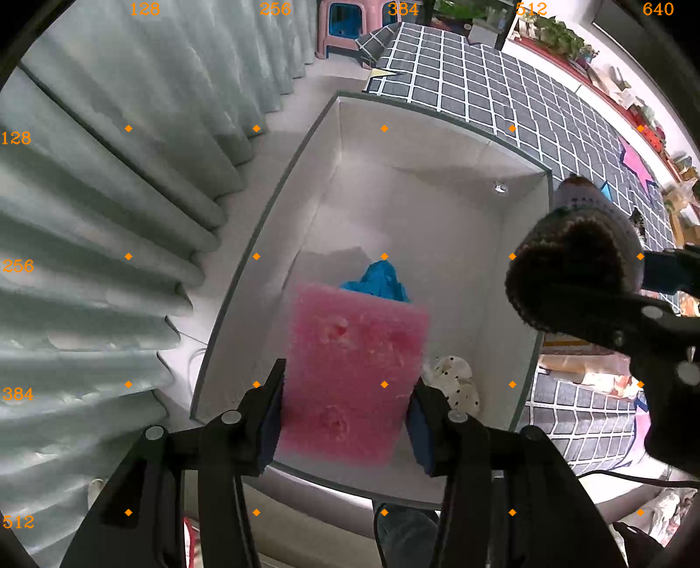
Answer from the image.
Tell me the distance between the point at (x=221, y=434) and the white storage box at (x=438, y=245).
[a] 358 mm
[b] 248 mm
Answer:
[b] 248 mm
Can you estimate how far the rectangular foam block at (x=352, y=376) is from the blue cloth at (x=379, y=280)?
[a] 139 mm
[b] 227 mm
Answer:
[a] 139 mm
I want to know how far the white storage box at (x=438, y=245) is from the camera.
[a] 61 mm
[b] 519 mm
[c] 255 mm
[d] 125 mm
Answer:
[c] 255 mm
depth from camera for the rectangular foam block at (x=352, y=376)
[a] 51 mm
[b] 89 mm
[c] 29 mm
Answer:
[b] 89 mm
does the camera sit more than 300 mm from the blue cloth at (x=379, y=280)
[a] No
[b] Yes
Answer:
[a] No
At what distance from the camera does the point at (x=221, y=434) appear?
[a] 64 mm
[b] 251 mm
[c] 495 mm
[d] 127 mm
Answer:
[a] 64 mm
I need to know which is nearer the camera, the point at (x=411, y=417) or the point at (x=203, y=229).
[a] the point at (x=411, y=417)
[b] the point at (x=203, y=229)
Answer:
[a] the point at (x=411, y=417)
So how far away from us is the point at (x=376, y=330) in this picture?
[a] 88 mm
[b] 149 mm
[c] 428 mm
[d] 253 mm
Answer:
[a] 88 mm
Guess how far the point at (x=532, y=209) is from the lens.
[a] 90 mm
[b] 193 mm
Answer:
[b] 193 mm
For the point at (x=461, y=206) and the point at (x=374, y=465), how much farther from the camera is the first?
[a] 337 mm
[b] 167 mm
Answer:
[b] 167 mm
